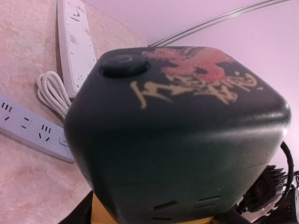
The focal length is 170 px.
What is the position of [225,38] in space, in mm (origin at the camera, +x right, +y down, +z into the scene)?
(375, -372, 711)

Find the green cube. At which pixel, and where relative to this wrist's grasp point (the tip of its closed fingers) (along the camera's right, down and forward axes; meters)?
(187,130), offset (0.006, -0.047, -0.060)

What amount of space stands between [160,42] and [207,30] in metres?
0.266

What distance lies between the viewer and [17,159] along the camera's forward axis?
0.177 m

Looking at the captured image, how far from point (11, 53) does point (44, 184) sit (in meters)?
0.229

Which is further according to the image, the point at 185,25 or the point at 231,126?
the point at 185,25

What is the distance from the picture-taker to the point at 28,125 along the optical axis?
0.188 meters

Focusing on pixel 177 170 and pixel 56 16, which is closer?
pixel 177 170

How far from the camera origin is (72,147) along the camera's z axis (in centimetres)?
3.6

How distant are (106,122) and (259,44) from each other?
0.869 meters

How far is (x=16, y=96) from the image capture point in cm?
20.2

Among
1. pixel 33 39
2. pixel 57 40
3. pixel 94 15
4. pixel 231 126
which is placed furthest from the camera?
pixel 94 15

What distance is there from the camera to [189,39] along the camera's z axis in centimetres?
79.8

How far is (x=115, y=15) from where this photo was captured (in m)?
0.549

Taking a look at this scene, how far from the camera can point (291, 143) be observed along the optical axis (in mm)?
559

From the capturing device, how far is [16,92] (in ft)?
0.665

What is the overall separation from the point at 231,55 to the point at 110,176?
2.721 feet

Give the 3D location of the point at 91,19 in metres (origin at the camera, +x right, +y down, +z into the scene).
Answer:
(-0.182, -0.291, 0.439)
